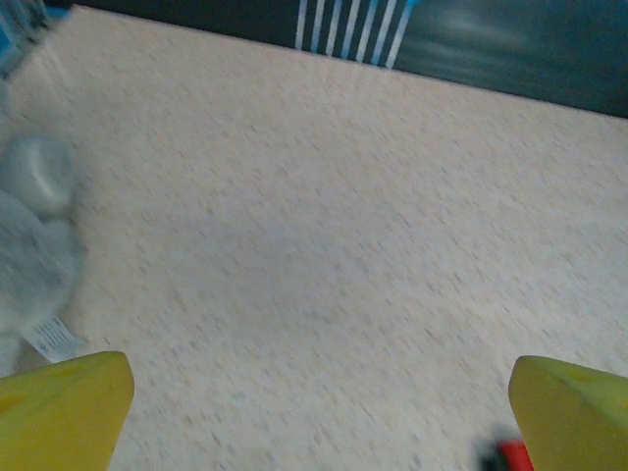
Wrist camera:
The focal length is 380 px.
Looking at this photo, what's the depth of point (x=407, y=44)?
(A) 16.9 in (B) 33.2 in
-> (A)
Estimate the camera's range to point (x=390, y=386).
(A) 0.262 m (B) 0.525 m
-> (A)
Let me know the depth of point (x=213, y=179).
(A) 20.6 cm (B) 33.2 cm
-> (B)
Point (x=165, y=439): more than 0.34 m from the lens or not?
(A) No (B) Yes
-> (A)
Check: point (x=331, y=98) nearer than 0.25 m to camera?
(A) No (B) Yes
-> (A)
